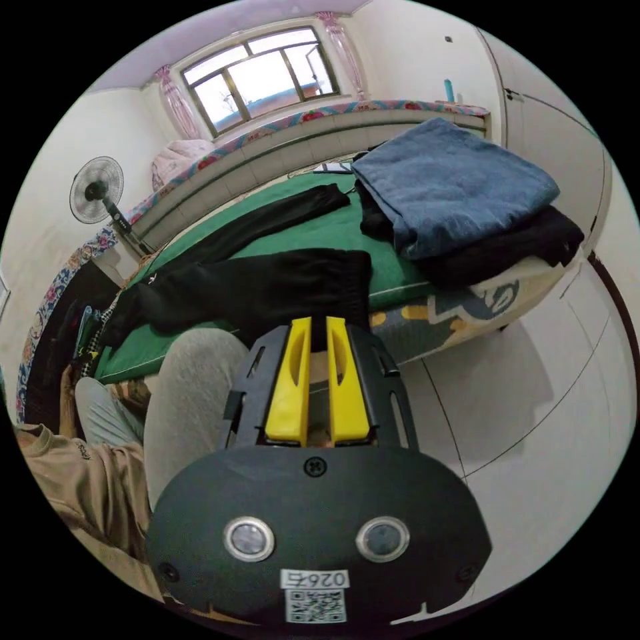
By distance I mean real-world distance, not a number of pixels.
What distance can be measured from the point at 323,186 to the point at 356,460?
770 mm

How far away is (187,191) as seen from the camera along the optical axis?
121.8 centimetres

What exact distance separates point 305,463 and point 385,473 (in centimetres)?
2.4

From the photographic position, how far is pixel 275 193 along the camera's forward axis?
0.732 metres

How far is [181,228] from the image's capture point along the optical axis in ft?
4.875

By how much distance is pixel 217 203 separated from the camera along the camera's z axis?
143.1 cm

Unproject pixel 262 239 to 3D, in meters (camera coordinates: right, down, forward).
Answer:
(-0.178, -0.259, 0.515)

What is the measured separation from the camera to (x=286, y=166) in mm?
1318

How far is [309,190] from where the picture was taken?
58.8cm

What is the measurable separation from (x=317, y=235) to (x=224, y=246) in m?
0.364

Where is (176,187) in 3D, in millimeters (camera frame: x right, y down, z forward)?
(-1354, -1286, 1137)

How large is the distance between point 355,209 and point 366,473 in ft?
1.821

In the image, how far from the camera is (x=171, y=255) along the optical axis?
2.708 feet

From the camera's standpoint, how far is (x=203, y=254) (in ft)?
1.985

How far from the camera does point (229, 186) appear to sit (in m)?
1.332

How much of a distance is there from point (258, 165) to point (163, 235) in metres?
1.258

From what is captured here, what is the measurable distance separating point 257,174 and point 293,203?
1295 mm

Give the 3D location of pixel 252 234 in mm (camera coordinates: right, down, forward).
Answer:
(-221, -291, 538)
